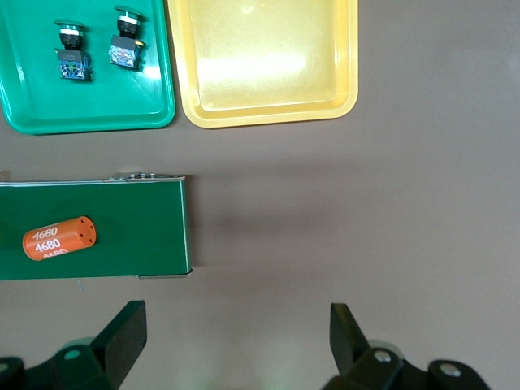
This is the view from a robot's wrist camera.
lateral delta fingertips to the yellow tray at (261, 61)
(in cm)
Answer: right 1.3 cm
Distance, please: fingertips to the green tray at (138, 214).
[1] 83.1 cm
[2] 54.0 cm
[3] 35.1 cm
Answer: [3] 35.1 cm
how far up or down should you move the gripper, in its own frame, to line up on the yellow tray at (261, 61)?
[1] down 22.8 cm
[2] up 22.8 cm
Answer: [2] up 22.8 cm
